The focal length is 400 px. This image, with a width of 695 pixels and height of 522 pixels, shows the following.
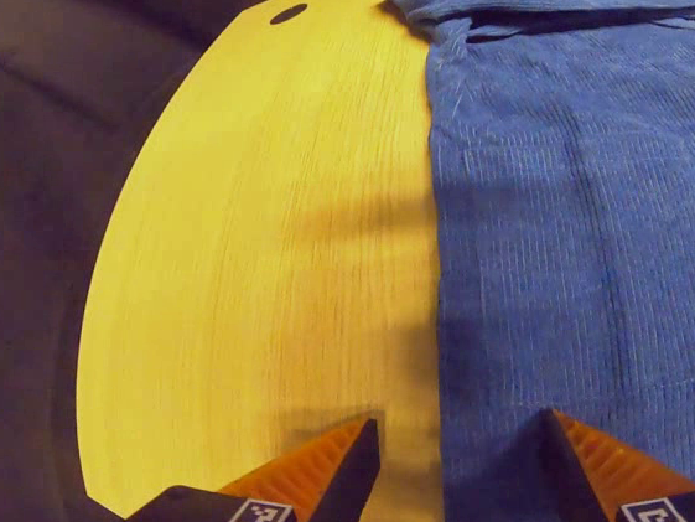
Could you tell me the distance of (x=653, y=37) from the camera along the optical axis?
0.168 metres

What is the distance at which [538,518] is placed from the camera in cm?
10.5

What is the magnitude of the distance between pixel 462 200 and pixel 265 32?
429 mm

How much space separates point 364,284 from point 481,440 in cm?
9.3

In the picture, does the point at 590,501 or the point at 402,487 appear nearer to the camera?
the point at 590,501

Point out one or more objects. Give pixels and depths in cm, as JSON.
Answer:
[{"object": "wooden desk", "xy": [262, 256], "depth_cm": 22.2}]

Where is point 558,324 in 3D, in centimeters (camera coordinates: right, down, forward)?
(7.9, 2.7, 13.3)

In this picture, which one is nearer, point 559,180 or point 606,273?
point 606,273

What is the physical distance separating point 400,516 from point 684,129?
0.826 feet

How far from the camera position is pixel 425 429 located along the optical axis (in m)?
0.142

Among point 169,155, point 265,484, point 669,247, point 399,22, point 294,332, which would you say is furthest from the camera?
point 169,155

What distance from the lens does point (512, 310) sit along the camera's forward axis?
14.3 cm

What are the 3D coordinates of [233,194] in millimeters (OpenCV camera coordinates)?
(-80, -52, 262)

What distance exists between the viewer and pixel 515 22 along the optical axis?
8.31 inches

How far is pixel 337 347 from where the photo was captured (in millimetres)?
175

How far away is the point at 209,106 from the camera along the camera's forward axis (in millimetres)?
364

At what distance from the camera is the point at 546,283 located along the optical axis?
0.462 feet

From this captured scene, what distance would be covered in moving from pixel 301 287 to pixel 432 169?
0.093 meters
